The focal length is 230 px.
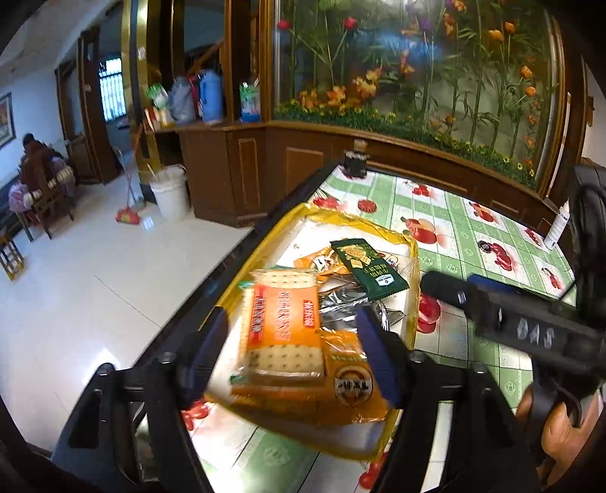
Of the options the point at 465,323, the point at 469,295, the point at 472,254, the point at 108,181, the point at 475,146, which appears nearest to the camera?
the point at 469,295

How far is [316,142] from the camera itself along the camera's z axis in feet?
4.02

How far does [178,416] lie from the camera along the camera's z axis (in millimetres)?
48

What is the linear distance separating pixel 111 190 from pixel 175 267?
2.14 metres

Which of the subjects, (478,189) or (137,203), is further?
(137,203)

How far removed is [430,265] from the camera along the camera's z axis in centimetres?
32.5

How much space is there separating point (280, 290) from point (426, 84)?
132.5 centimetres

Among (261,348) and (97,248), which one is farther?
(97,248)

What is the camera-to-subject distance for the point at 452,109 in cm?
87.1

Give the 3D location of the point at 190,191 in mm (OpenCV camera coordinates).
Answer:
(-762, -436, 1623)

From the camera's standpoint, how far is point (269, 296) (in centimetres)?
18.9

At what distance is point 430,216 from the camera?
0.44 metres

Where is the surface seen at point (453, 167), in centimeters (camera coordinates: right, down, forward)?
(87.9, -43.8, 98.5)

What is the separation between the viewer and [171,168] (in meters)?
1.68

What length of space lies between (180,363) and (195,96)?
173.2 cm

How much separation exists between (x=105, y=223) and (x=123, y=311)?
4.121 ft

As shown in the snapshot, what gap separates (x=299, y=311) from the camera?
178mm
